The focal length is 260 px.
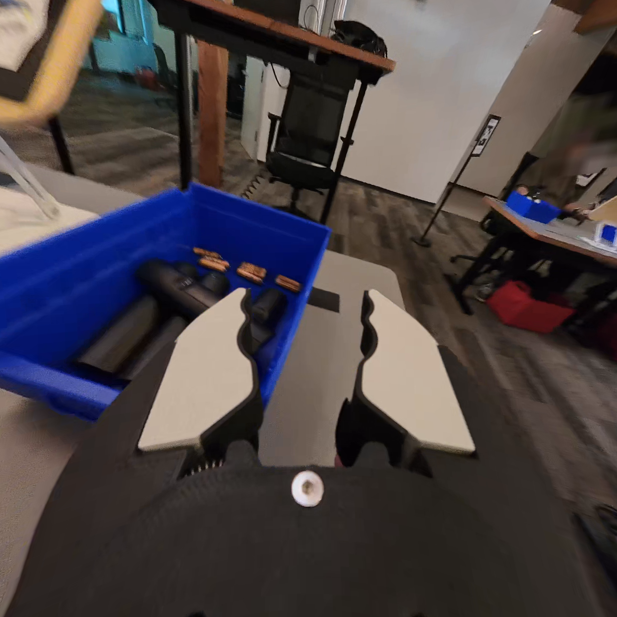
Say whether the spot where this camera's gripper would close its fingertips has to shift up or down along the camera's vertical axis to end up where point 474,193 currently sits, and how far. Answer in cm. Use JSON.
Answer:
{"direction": "up", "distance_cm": 212.2}

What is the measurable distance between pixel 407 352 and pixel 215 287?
0.288 m

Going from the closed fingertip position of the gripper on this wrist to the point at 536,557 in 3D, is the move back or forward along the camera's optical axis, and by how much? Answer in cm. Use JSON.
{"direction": "back", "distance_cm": 9.9}

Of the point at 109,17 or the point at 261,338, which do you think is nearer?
the point at 261,338

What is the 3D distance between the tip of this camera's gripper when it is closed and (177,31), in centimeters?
172.2

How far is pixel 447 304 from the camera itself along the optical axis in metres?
2.050

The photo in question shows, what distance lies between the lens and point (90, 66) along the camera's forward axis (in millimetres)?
4586

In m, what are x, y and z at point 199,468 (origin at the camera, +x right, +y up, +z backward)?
(-0.027, -0.039, -0.064)

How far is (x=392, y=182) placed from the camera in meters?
4.142

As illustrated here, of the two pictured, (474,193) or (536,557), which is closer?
(536,557)

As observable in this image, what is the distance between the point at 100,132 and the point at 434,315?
405.0 centimetres

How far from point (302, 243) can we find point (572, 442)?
1.838m

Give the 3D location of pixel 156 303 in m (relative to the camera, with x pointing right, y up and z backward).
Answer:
(-0.168, 0.006, -0.287)

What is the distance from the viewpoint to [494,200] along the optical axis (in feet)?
6.417

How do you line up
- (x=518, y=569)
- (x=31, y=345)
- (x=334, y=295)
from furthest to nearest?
(x=334, y=295)
(x=31, y=345)
(x=518, y=569)

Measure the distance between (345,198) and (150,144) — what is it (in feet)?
8.182

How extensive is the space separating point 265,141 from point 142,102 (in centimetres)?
296.0

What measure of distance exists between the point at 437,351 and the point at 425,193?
15.996 feet

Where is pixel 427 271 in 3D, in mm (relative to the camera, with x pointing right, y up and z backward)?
(1104, 342, -2408)

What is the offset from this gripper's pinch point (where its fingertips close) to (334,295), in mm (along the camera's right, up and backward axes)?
(43, 13, -283)

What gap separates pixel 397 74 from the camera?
10.921ft

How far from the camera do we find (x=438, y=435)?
0.063m

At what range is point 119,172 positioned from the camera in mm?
2323

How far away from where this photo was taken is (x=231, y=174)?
3.016 meters

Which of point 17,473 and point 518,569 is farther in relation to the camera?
point 17,473

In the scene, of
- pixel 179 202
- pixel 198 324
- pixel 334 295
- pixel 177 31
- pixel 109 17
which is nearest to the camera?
pixel 198 324

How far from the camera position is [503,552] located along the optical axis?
0.042m
